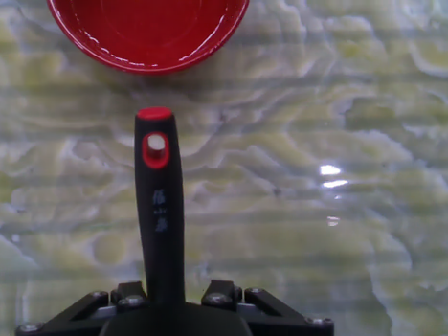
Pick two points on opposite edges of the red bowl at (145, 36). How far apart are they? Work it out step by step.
Actual size ~ 12.3 cm
Edges: (68, 37), (229, 37)
Size in the image = 229 - 68 = 161 px
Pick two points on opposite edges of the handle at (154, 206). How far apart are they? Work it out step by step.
Actual size ~ 2.4 cm
Edges: (138, 207), (183, 205)
Size in the image = sqrt((183 - 138)**2 + (207 - 205)**2) = 45 px
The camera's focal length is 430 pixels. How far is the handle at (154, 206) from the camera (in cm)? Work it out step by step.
Depth = focal length * actual size / size in the image = 430 * 2.4 / 45 = 22.9 cm
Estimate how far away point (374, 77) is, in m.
0.392
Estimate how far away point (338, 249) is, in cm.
38.1
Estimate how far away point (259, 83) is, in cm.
38.8
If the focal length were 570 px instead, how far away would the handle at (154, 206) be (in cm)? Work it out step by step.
Depth = focal length * actual size / size in the image = 570 * 2.4 / 45 = 30.4 cm
